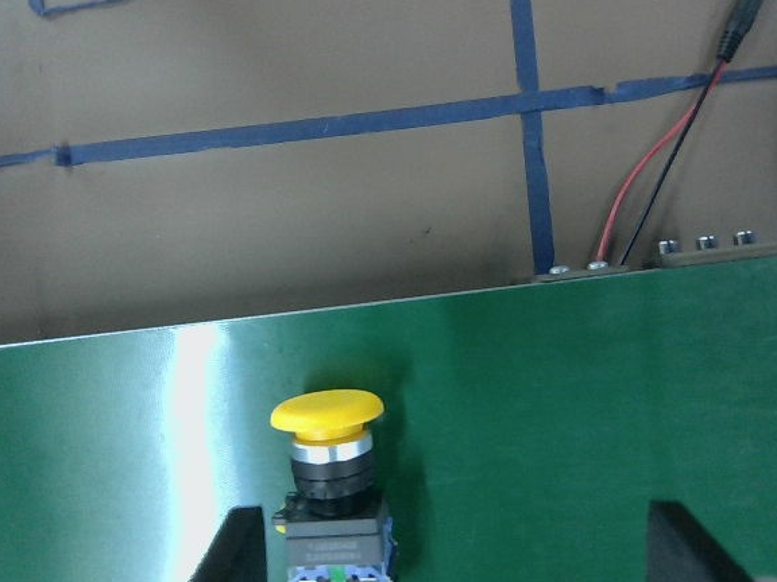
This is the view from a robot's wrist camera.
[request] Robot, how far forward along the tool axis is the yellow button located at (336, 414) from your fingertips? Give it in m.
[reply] ~0.064 meters
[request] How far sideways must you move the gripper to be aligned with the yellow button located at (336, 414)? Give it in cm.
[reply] Left 3.7 centimeters
